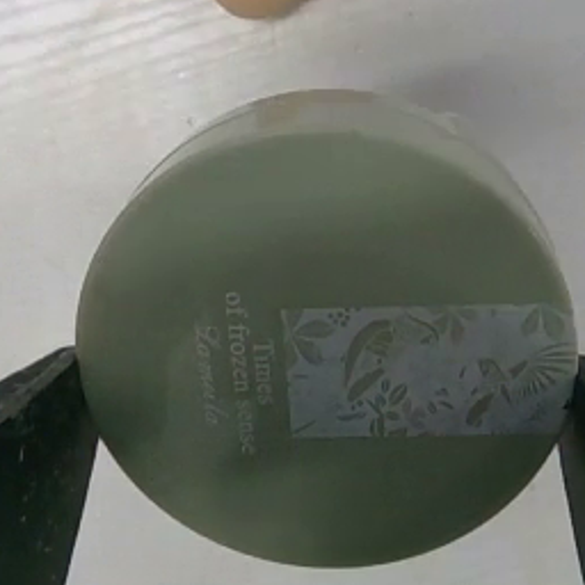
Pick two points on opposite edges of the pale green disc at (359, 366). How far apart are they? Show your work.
Real size ≈ 6.9 cm
Endpoints: (161, 167), (500, 507)
Size in the image = √((500 − 161)² + (507 − 167)²) = 480 px
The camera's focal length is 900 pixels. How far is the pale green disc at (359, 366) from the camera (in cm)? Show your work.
Depth = focal length × real size ÷ size in the image = 900 × 6.9 ÷ 480 = 12.9 cm
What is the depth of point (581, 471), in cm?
13.2
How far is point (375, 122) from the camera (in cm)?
12.3
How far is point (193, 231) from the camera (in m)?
0.12
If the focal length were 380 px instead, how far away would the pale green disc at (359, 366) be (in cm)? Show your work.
Depth = focal length × real size ÷ size in the image = 380 × 6.9 ÷ 480 = 5.5 cm
